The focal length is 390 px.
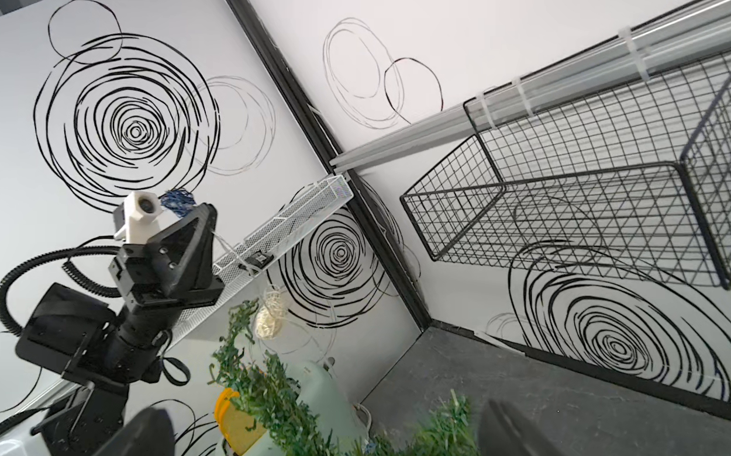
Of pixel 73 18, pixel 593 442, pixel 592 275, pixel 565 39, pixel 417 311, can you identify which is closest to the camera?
pixel 565 39

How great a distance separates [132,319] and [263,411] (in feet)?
0.79

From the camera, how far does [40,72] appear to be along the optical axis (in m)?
0.62

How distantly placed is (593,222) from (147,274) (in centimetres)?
53.9

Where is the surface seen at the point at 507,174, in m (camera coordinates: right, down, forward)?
(0.193, -0.071, 0.562)

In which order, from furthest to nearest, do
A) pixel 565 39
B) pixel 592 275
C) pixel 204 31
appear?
pixel 204 31
pixel 592 275
pixel 565 39

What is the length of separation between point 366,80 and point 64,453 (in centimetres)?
61.9

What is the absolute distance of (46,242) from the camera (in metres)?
0.62

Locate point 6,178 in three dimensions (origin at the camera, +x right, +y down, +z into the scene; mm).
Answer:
(-603, -76, 594)

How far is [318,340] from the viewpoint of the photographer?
878 millimetres

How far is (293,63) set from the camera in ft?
2.65

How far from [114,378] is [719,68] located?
0.60 m

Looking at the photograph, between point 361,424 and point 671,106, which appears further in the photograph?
point 361,424

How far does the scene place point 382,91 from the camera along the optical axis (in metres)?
0.67

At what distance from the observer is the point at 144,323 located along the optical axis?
1.248ft

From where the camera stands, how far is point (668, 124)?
0.40 m

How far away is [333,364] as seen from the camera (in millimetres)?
894

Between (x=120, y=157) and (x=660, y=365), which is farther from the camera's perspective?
(x=120, y=157)

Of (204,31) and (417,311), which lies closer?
(204,31)

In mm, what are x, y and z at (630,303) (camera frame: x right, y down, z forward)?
(351, 92, 574)

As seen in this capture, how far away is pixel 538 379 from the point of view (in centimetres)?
67.4

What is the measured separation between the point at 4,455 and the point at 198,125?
567mm

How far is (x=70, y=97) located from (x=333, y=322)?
0.67 metres
